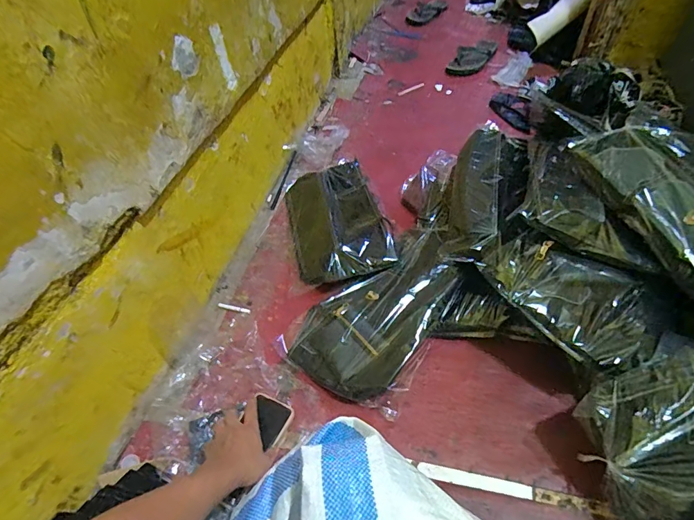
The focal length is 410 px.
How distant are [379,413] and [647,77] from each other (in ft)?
4.20

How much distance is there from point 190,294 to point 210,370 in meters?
0.15

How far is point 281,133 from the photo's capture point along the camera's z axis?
3.783ft

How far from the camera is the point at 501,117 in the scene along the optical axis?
4.437ft

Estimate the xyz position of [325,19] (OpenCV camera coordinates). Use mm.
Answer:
(-71, -782, 1339)

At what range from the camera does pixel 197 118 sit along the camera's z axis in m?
0.73

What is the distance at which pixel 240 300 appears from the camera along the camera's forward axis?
0.88 meters

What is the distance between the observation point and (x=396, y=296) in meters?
0.76

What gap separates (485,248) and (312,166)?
0.63 meters

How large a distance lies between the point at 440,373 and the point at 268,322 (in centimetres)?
34.8

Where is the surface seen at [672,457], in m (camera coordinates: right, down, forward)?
(0.418, 0.254, 0.529)

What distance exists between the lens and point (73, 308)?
1.826 ft

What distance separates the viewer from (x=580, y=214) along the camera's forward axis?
2.144ft

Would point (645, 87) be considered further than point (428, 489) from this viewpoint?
Yes

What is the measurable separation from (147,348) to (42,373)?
18.1 cm

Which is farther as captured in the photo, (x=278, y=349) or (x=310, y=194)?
(x=310, y=194)

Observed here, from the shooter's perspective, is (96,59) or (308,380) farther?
(308,380)

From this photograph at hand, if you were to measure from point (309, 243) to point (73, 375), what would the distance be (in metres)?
0.50

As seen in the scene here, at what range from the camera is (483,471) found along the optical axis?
2.078ft

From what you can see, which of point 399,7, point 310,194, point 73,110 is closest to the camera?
point 73,110

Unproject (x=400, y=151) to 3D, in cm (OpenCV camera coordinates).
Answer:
(17.1, -34.9, 131.6)

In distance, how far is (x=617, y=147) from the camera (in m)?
0.68

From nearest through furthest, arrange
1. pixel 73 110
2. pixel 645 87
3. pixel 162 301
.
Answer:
1. pixel 73 110
2. pixel 162 301
3. pixel 645 87
